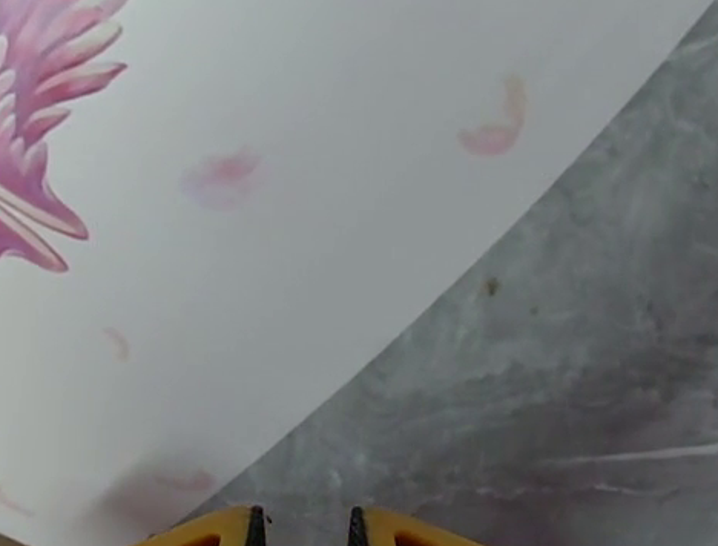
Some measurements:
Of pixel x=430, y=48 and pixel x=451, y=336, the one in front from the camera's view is pixel x=430, y=48.
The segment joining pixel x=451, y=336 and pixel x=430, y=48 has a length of 21.7 centimeters.
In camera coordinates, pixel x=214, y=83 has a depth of 43.0 centimeters.
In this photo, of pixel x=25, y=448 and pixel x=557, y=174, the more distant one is pixel x=25, y=448.
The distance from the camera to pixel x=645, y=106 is 43.5 centimeters.
